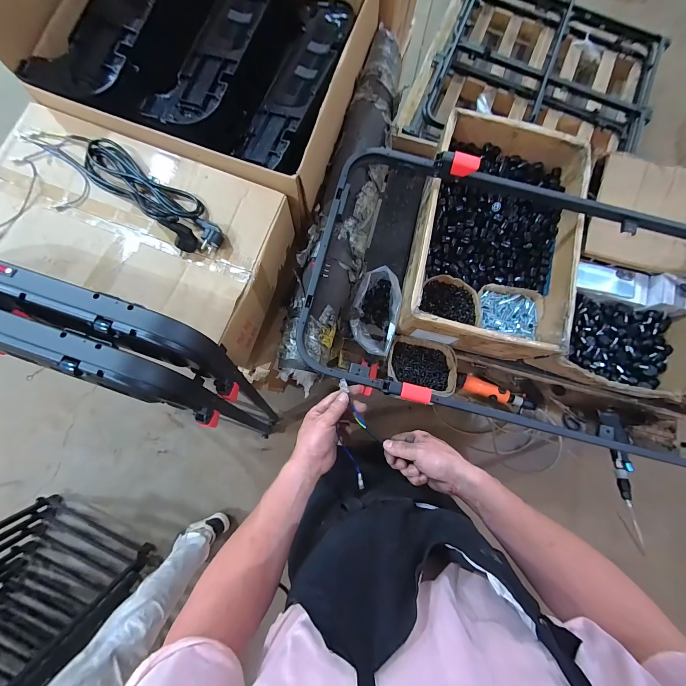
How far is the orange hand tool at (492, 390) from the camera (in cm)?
80.9
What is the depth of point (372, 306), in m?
0.722
